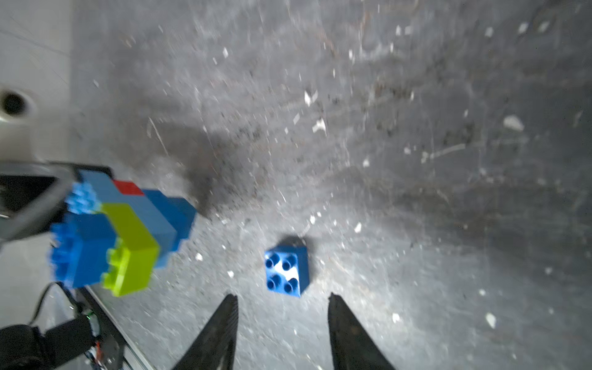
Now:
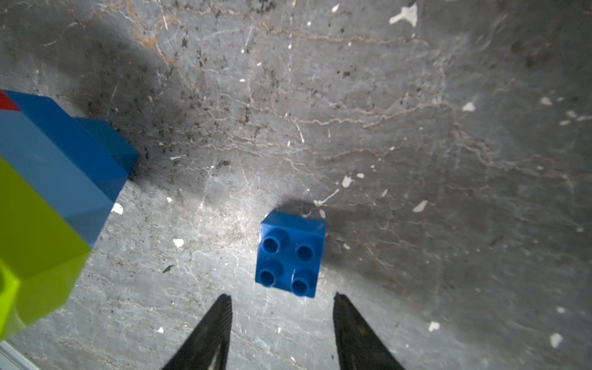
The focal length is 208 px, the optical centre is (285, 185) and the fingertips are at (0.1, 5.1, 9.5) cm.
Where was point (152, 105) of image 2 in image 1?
[212, 195]
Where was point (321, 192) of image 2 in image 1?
[300, 229]
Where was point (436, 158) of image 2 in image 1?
[358, 196]
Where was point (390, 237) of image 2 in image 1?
[346, 251]
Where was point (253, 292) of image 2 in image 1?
[275, 303]
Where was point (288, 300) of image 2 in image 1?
[296, 307]
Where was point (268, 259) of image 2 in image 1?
[272, 275]
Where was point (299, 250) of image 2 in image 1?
[283, 265]
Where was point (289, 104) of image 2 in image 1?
[274, 182]
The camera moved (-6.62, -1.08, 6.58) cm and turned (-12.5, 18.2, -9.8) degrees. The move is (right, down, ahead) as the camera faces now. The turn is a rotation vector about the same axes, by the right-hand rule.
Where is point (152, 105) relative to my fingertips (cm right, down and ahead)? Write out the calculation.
Match in image 1: (212, 195)
Lens distortion: small
Corrected for the turn = (212, 195) rotated by (12.5, -18.2, 9.8) degrees = (126, 125)
Disparity in x = 126 - 152 = -26 px
Pixels from centre = 126 - 285 = -159 px
Depth = (focal length · move right - pixels from centre · move ahead) / disparity = (208 · (-6.62) - (-159) · 6.58) / (-26) = (-1376.96 - (-1046.22)) / (-26) = -330.74 / (-26) = 12.7 cm
Right of the camera ≈ -8.1 cm
Down from the camera ≈ -4.6 cm
Offset = (right, down, depth) - fingertips = (-8.1, -4.6, 12.7) - (0.1, 5.1, 9.5) = (-8.2, -9.7, 3.2) cm
Would the fingertips close on that exact spot? no
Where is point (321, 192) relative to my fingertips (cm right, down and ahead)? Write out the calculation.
Match in image 1: (300, 229)
Lens distortion: small
Corrected for the turn = (300, 229) rotated by (12.5, -18.2, 9.8) degrees = (229, 180)
Disparity in x = 229 - 321 = -92 px
Pixels from centre = 229 - 285 = -56 px
Depth = (focal length · move right - pixels from centre · move ahead) / disparity = (208 · (-6.62) - (-56) · 6.58) / (-92) = (-1376.96 - (-368.48)) / (-92) = -1008.48 / (-92) = 11.0 cm
Right of the camera = (x - centre x) · depth / focal length = (321 - 285) · 11.0 / 208 = 1.9 cm
Down from the camera = (y - centre y) · depth / focal length = (192 - 185) · 11.0 / 208 = 0.4 cm
Offset = (right, down, depth) - fingertips = (1.9, 0.4, 11.0) - (0.1, 5.1, 9.5) = (1.8, -4.7, 1.5) cm
Would the fingertips close on that exact spot? no
